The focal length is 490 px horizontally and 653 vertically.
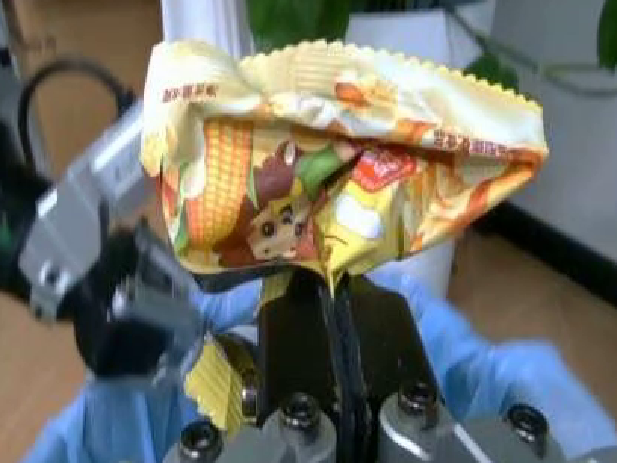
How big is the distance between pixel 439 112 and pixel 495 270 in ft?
3.166

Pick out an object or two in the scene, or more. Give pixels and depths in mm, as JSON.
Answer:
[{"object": "yellow wrapper", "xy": [337, 176], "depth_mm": 118}]

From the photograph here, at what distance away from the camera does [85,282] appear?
21.0 centimetres

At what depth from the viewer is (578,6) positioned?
0.888 m

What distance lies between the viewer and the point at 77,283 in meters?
0.209

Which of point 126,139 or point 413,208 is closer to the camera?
point 413,208

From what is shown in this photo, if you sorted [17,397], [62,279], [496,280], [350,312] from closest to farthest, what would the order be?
[350,312], [62,279], [17,397], [496,280]

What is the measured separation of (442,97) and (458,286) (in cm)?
90.3

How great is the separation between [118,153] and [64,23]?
1.008 metres

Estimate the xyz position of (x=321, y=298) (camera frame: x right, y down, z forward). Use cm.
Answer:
(0.3, 1.3, 12.5)

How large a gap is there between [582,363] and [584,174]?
267 mm

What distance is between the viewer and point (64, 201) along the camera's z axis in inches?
8.20

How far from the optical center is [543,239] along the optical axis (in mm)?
1021

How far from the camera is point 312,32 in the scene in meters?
0.533

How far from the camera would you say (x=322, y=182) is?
0.385 feet

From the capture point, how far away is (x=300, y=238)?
121 mm

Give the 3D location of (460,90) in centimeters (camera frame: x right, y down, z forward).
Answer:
(3.6, -2.5, 12.3)

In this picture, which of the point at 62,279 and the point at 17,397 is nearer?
the point at 62,279
